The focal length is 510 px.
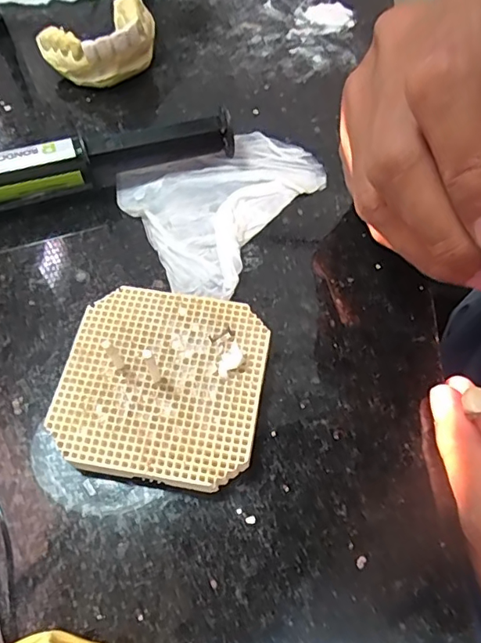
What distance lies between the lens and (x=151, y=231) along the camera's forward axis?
212 millimetres

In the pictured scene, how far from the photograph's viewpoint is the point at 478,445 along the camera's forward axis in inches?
5.89

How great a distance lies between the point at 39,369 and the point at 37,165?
0.081m

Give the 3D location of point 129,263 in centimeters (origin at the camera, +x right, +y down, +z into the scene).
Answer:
(-4.4, -2.2, 20.5)

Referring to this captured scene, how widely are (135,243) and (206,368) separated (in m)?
0.069

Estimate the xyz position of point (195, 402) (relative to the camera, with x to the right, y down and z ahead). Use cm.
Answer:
(-1.5, 2.7, 16.3)

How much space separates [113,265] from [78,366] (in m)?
0.050

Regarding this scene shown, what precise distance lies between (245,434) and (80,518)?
0.189 ft

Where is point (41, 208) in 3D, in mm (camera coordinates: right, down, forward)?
(-84, -47, 220)

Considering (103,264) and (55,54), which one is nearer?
(103,264)

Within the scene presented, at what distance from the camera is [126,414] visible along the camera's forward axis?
16.1cm

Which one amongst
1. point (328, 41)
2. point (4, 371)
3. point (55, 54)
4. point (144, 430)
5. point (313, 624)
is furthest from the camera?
point (328, 41)

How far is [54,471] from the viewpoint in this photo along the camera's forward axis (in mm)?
161

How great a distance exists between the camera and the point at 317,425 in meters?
0.169

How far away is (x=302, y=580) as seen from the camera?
144 millimetres

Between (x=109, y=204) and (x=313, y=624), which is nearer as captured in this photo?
(x=313, y=624)

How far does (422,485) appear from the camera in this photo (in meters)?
0.159

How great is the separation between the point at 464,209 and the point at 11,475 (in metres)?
0.156

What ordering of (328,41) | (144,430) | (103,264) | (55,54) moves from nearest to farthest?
(144,430), (103,264), (55,54), (328,41)

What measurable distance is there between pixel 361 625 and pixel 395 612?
0.035 feet

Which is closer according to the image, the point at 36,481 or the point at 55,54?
the point at 36,481

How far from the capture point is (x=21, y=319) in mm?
191

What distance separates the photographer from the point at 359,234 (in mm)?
212
